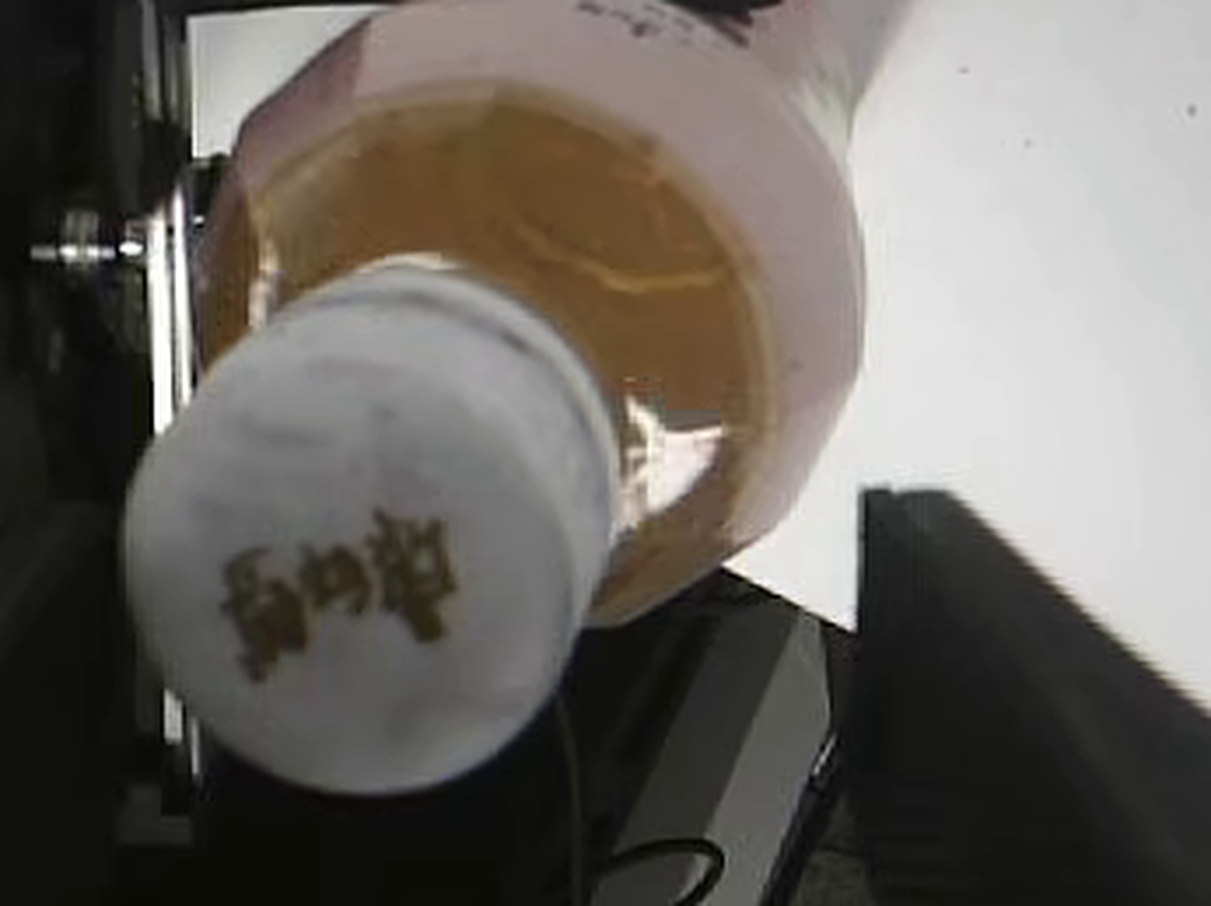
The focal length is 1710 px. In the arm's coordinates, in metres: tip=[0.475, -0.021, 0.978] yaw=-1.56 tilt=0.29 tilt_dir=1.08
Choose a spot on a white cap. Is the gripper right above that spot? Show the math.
White cap: pixel (376, 571)
Going straight down, the gripper lands at: (488, 621)
Gap right in the picture ≈ -0.003 m
Gap up in the picture ≈ 0.012 m
Picture right, in the arm's axes = (cos(yaw), sin(yaw)) = (cos(-1.56), sin(-1.56)) = (0.011, -1.000)
Picture up, in the arm's axes = (-sin(yaw), cos(yaw)) = (1.000, 0.011)
Move = gap right × picture right + gap up × picture up = -0.003 × (0.011, -1.000) + 0.012 × (1.000, 0.011) = (0.012, 0.003) m
New position = tip + move = (0.475, -0.021) + (0.012, 0.003) = (0.487, -0.018) m
Length of the move = √(0.012² + 0.003²) = 0.012 m
Lined up (within 0.02 m)? 0.012 < 0.02, so yes
